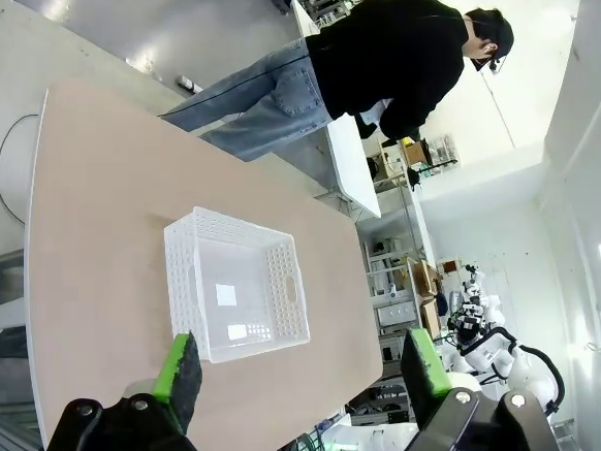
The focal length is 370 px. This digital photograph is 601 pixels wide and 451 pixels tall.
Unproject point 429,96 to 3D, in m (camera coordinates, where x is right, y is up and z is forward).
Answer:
(0.416, 0.416, 1.112)

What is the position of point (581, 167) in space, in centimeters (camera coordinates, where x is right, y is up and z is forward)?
(290.4, 59.3, 305.3)

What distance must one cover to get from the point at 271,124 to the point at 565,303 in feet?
14.745

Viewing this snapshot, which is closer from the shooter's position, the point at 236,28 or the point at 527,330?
the point at 236,28

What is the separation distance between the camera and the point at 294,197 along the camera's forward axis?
95.6cm

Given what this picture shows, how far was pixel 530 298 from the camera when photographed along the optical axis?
4.054 metres

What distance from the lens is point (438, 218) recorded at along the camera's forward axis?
4654 millimetres

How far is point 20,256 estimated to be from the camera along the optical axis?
3.119 feet

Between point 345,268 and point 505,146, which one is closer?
point 345,268

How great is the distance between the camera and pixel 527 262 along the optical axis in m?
4.150

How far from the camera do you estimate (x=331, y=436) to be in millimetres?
1053

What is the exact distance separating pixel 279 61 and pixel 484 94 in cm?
342.1

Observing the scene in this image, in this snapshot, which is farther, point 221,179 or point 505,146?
point 505,146

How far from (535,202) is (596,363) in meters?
2.205

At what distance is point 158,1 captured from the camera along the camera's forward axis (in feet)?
6.550

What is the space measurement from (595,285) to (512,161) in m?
1.757

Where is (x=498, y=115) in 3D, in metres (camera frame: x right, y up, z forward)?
(2.295, 1.276, 3.792)

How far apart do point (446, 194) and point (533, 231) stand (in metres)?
1.319

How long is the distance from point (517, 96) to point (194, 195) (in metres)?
4.175

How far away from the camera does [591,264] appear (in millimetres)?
3136

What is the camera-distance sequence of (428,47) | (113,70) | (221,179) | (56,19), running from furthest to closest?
1. (113,70)
2. (56,19)
3. (428,47)
4. (221,179)

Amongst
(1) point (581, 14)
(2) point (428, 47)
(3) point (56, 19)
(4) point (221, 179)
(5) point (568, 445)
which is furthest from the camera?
(5) point (568, 445)

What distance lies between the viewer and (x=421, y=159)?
13.148 ft
